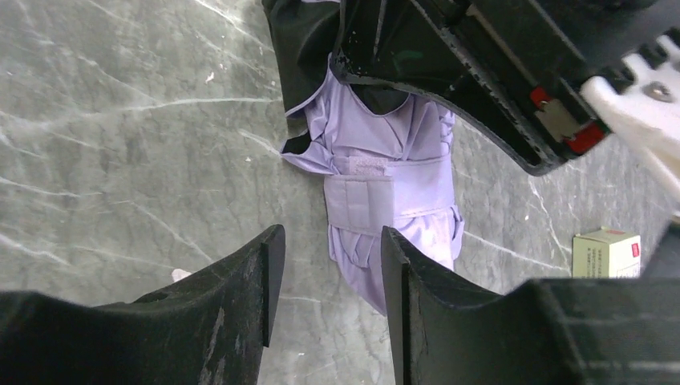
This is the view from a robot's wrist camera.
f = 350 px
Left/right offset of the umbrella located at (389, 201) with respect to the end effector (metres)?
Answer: 0.026 metres to the right
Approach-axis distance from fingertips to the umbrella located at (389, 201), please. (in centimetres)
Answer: approx. 2.2 centimetres
